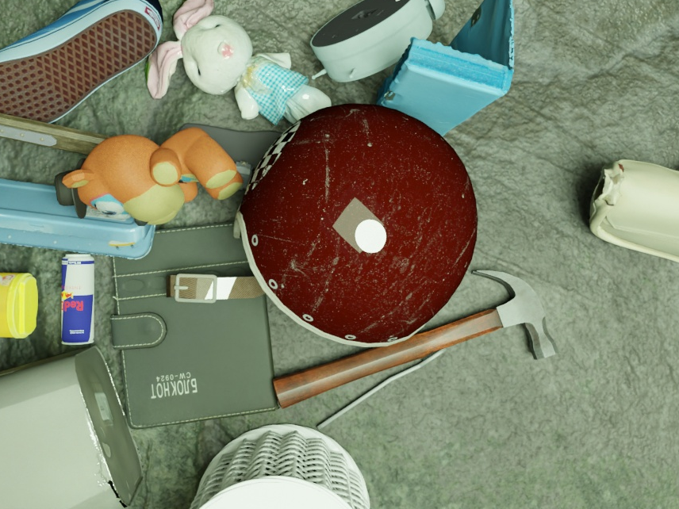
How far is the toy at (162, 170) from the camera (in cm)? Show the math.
Opposite edges: (61, 183), (237, 167)
Physical size across the view: about 17.0 cm
Size in pixels = sqrt((237 - 61)^2 + (183 - 167)^2) = 177 px
Focal length: about 730 px
Distance from the camera = focal length * physical size / size in pixels = 730 * 17.0 / 177 = 70.1 cm
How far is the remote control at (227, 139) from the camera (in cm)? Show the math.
Opposite edges: (180, 128), (278, 137)
Physical size across the view: about 10.7 cm
Size in pixels = sqrt((278 - 180)^2 + (137 - 128)^2) = 98 px
Distance from the camera = focal length * physical size / size in pixels = 730 * 10.7 / 98 = 79.7 cm
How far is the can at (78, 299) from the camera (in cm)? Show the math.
Opposite edges: (78, 254), (77, 345)
Physical size across the view: about 9.6 cm
Size in pixels = sqrt((78 - 77)^2 + (345 - 254)^2) = 91 px
Distance from the camera = focal length * physical size / size in pixels = 730 * 9.6 / 91 = 77.0 cm
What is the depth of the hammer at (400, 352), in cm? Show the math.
Opposite edges: (272, 383), (547, 331)
Physical size across the view: about 30.0 cm
Size in pixels = sqrt((547 - 272)^2 + (383 - 331)^2) = 280 px
Distance from the camera = focal length * physical size / size in pixels = 730 * 30.0 / 280 = 78.2 cm
